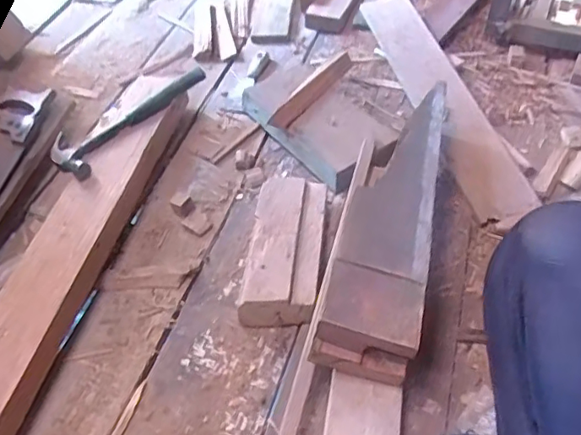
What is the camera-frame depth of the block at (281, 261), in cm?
84.5
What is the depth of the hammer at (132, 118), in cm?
100.9
